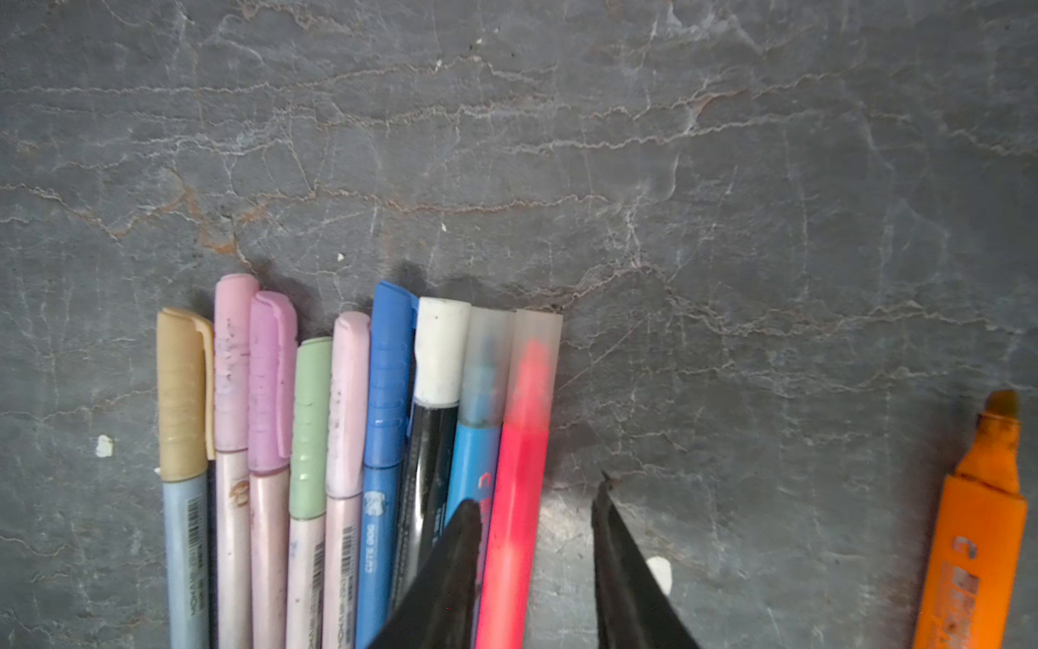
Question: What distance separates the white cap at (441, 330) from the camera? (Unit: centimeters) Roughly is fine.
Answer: ~12cm

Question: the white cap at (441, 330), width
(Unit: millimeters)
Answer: ~16mm

